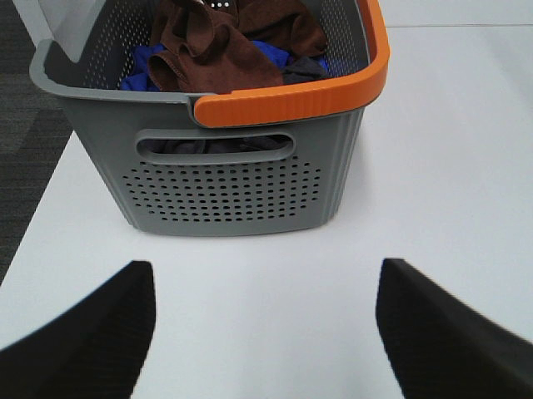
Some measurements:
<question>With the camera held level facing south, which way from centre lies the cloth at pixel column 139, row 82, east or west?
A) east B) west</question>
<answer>A</answer>
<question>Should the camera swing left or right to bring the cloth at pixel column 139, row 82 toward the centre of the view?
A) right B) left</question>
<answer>B</answer>
